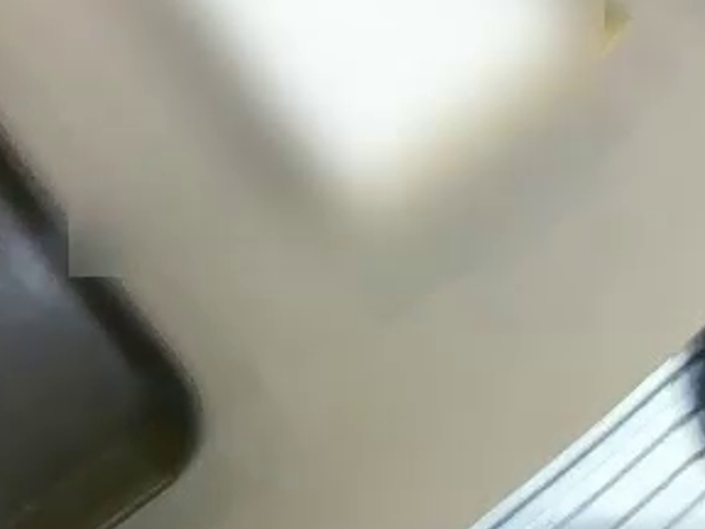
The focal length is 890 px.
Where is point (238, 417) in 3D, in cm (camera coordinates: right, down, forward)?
(-4.3, 5.9, 33.5)

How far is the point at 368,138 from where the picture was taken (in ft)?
1.100

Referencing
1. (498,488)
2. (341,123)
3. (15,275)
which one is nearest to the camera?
(15,275)

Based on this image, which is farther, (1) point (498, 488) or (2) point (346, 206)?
(1) point (498, 488)

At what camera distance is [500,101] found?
0.346m

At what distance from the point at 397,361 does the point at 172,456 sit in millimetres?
96

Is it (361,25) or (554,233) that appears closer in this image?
(361,25)

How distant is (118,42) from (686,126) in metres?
0.238

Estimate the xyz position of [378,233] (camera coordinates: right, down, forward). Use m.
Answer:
(0.010, -0.012, 0.340)

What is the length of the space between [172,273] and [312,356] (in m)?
0.062

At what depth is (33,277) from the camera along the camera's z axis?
310 millimetres

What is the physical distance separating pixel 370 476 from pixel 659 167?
0.582 ft

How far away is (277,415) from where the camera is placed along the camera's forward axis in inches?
13.33

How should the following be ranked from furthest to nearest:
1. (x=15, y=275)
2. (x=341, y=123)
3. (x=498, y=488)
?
(x=498, y=488) > (x=341, y=123) > (x=15, y=275)

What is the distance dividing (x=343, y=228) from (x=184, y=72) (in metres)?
0.084

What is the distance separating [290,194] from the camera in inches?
13.05

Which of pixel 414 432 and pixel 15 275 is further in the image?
pixel 414 432

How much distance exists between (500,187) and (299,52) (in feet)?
0.310

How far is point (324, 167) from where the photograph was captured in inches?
13.11

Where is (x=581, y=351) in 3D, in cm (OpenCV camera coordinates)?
(9.7, 3.5, 36.5)

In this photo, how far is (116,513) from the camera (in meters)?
0.302

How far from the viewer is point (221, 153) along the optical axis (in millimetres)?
324

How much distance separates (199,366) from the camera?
1.082 ft
